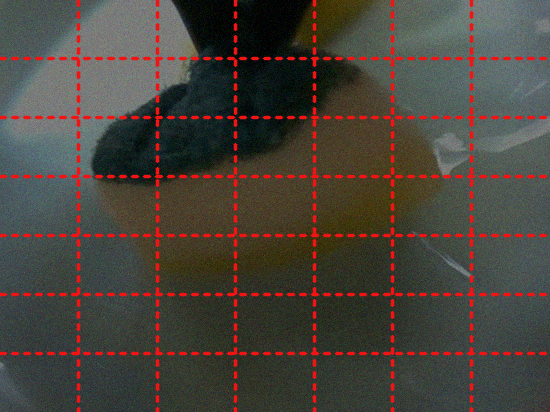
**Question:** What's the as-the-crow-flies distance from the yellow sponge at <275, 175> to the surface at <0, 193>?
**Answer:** 8.1 cm.

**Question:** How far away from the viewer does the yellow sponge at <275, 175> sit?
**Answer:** 7.7 cm.

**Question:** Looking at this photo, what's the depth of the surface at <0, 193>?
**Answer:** 10.5 cm.

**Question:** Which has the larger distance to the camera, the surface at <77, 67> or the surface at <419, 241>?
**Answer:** The surface at <77, 67>.

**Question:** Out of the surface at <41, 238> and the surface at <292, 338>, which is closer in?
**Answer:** The surface at <292, 338>.

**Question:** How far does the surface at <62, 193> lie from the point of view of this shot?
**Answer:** 10.0 cm.

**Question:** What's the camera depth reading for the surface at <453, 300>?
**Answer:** 6.9 cm.

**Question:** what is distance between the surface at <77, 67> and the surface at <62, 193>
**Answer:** 4.3 cm.

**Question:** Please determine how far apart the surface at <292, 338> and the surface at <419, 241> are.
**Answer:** 2.9 cm.

